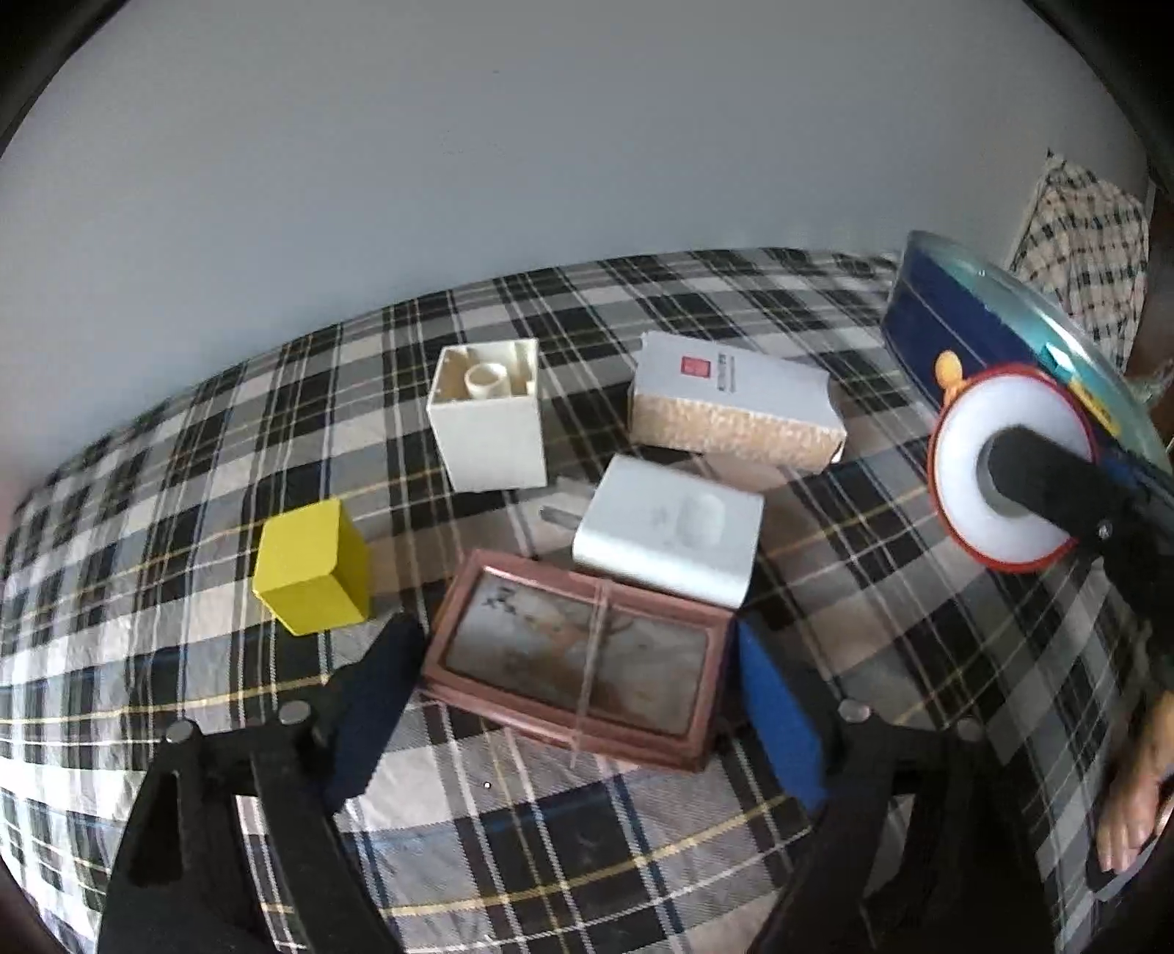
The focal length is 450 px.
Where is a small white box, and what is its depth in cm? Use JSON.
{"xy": [491, 439], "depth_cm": 12.8}
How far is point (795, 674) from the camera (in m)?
0.082
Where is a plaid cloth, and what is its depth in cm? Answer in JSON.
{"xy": [613, 866], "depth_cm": 8.2}
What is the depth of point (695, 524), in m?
0.117
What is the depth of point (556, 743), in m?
0.096
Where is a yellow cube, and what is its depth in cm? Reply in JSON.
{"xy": [312, 571], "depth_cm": 10.3}
